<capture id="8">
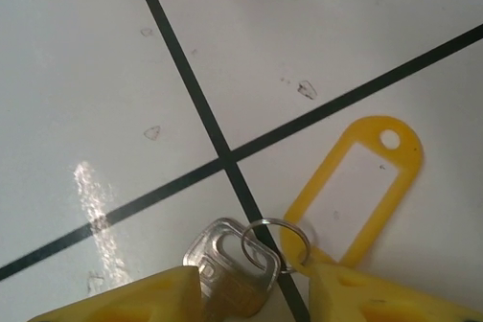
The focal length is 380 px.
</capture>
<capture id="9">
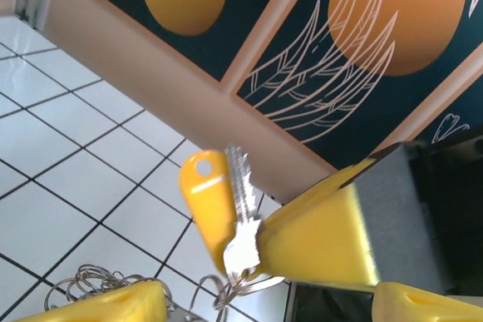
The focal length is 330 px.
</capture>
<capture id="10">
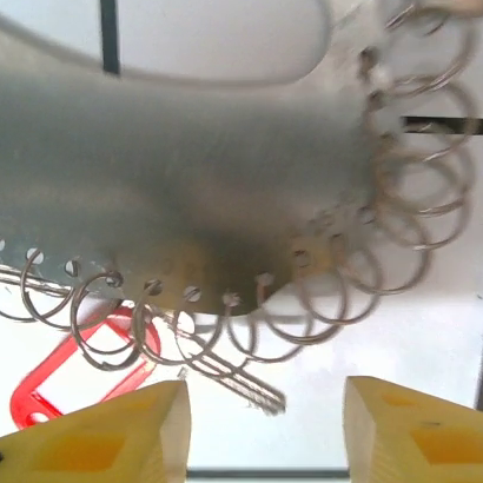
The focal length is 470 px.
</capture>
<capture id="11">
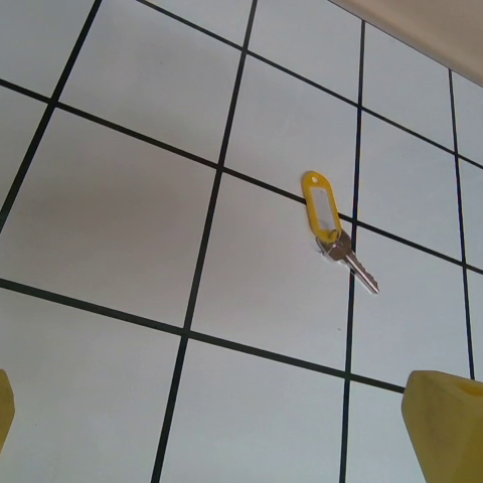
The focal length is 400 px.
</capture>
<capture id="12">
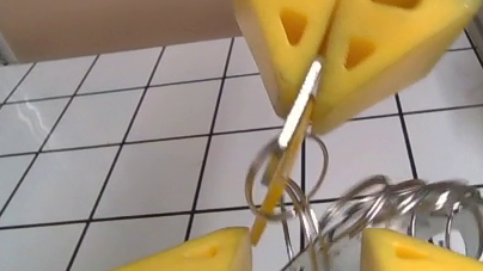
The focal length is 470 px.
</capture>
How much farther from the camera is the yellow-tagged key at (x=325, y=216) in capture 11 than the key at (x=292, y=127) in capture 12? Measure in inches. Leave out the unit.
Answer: 6.8
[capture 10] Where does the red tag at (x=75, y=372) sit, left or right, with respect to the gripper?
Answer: left
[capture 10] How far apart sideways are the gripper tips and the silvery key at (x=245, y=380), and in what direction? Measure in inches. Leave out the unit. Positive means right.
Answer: -0.2
